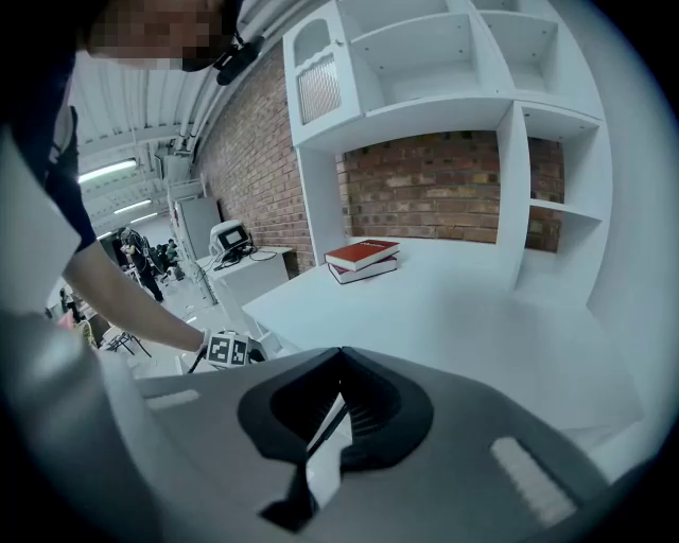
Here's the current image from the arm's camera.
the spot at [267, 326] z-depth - 37.2 cm.
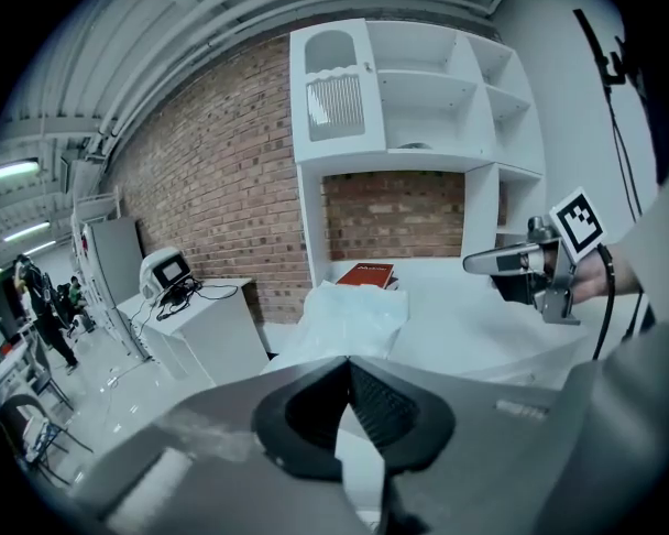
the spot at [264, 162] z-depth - 79.1 cm.
